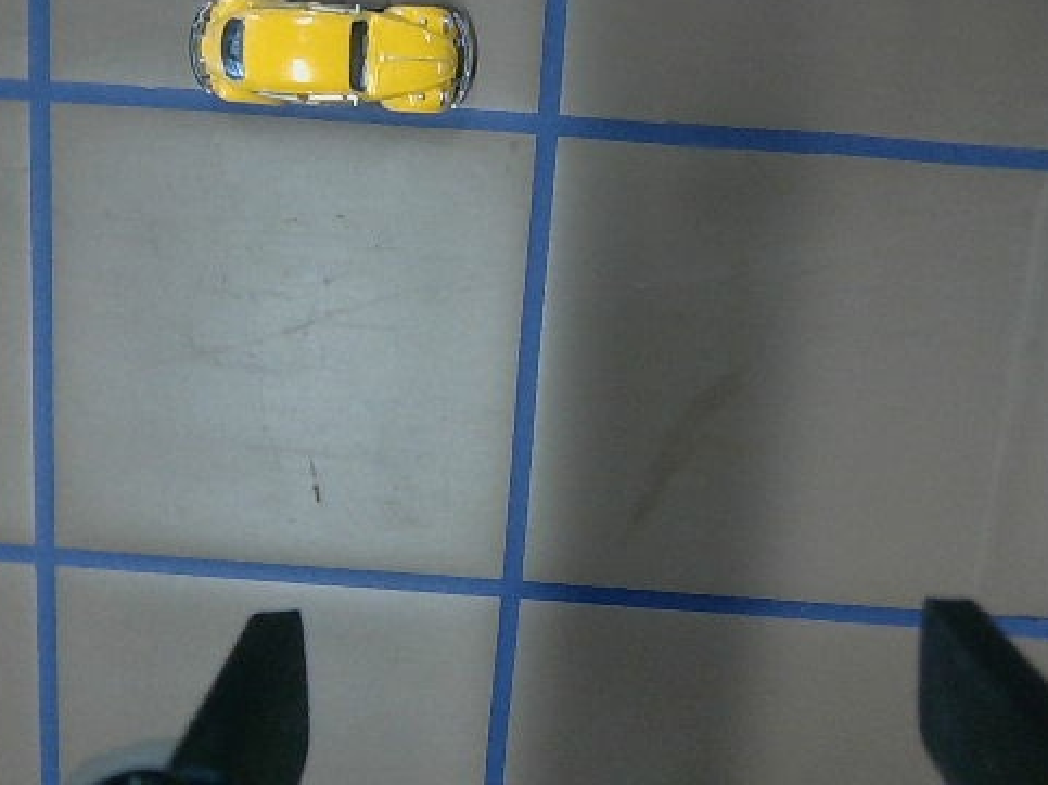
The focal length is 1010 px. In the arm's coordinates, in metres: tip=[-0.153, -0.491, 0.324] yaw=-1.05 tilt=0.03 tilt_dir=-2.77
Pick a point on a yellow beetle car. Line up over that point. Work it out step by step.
Yellow beetle car: pixel (259, 48)
Where the gripper would land: (562, 288)
Error right in the picture ≈ -0.129 m
Error up in the picture ≈ 0.113 m
Picture right, in the arm's axes = (cos(yaw), sin(yaw)) = (cos(-1.05), sin(-1.05)) = (0.498, -0.867)
Picture up, in the arm's axes = (-sin(yaw), cos(yaw)) = (0.867, 0.498)
Move = error right × picture right + error up × picture up = -0.129 × (0.498, -0.867) + 0.113 × (0.867, 0.498) = (0.034, 0.168) m
Target = tip + move = (-0.153, -0.491) + (0.034, 0.168) = (-0.119, -0.323) m
Distance to move = √(0.034² + 0.168²) = 0.171 m
Already lined up (within 0.02 m)? 0.171 ≥ 0.02, so no
